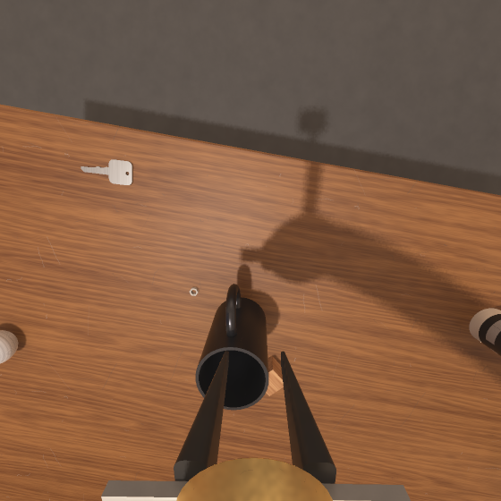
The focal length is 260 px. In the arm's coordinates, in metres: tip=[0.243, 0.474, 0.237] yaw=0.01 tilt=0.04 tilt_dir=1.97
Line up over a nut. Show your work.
Nut: pixel (194, 293)
Spot straight below the gripper: (256, 276)
Gap right in the picture ≈ -0.078 m
Gap up in the picture ≈ -0.023 m
Picture right, in the arm's axes = (cos(yaw), sin(yaw)) = (cos(0.01), sin(0.01)) = (1.000, 0.010)
Picture up, in the arm's axes = (-sin(yaw), cos(yaw)) = (-0.010, 1.000)
Move = gap right × picture right + gap up × picture up = -0.078 × (1.000, 0.010) + (-0.023) × (-0.010, 1.000) = (-0.078, -0.024) m
Target = tip + move = (0.243, 0.474) + (-0.078, -0.024) = (0.165, 0.450) m
Length of the move = √((-0.078)² + (-0.024)²) = 0.082 m
Already lined up (within 0.02 m)? 0.082 ≥ 0.02, so no
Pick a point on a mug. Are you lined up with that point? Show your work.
Mug: pixel (244, 339)
Spot straight below the gripper: (256, 276)
Gap right in the picture ≈ -0.010 m
Gap up in the picture ≈ -0.030 m
Picture right, in the arm's axes = (cos(yaw), sin(yaw)) = (cos(0.01), sin(0.01)) = (1.000, 0.010)
Picture up, in the arm's axes = (-sin(yaw), cos(yaw)) = (-0.010, 1.000)
Move = gap right × picture right + gap up × picture up = -0.010 × (1.000, 0.010) + (-0.030) × (-0.010, 1.000) = (-0.010, -0.030) m
Target = tip + move = (0.243, 0.474) + (-0.010, -0.030) = (0.233, 0.444) m
Length of the move = √((-0.010)² + (-0.030)²) = 0.032 m
Lined up (within 0.02 m)? 0.032 ≥ 0.02, so no
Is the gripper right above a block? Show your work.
Block: pixel (274, 377)
Spot straight below the gripper: (256, 276)
Gap right in the picture ≈ 0.023 m
Gap up in the picture ≈ -0.123 m
Picture right, in the arm's axes = (cos(yaw), sin(yaw)) = (cos(0.01), sin(0.01)) = (1.000, 0.010)
Picture up, in the arm's axes = (-sin(yaw), cos(yaw)) = (-0.010, 1.000)
Move = gap right × picture right + gap up × picture up = 0.023 × (1.000, 0.010) + (-0.123) × (-0.010, 1.000) = (0.024, -0.123) m
Target = tip + move = (0.243, 0.474) + (0.024, -0.123) = (0.267, 0.351) m
Length of the move = √(0.024² + (-0.123)²) = 0.125 m
Lined up (within 0.02 m)? 0.125 ≥ 0.02, so no
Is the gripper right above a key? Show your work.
Key: pixel (114, 172)
Spot straight below the gripper: (256, 276)
Gap right in the picture ≈ -0.162 m
Gap up in the picture ≈ 0.126 m
Picture right, in the arm's axes = (cos(yaw), sin(yaw)) = (cos(0.01), sin(0.01)) = (1.000, 0.010)
Picture up, in the arm's axes = (-sin(yaw), cos(yaw)) = (-0.010, 1.000)
Move = gap right × picture right + gap up × picture up = -0.162 × (1.000, 0.010) + 0.126 × (-0.010, 1.000) = (-0.163, 0.124) m
Target = tip + move = (0.243, 0.474) + (-0.163, 0.124) = (0.080, 0.598) m
Length of the move = √((-0.163)² + 0.124²) = 0.205 m
Lined up (within 0.02 m)? 0.205 ≥ 0.02, so no
